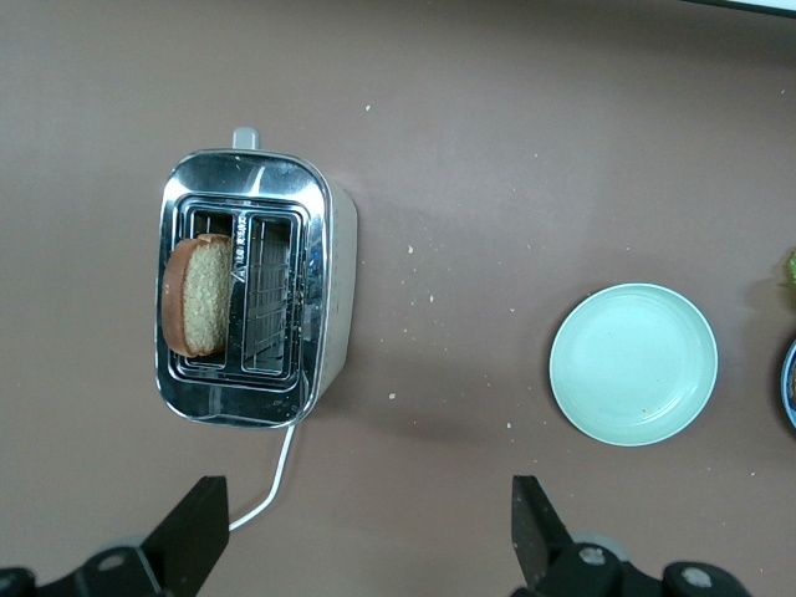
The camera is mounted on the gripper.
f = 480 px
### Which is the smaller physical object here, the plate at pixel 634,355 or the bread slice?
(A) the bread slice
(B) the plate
A

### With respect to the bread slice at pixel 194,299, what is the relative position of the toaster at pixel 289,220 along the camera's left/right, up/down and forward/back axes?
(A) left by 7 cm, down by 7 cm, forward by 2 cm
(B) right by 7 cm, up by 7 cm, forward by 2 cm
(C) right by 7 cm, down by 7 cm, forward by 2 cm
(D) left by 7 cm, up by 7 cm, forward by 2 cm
B

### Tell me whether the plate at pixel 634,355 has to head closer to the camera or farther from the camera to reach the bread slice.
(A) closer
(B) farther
A

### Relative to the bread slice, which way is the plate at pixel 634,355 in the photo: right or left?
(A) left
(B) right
B

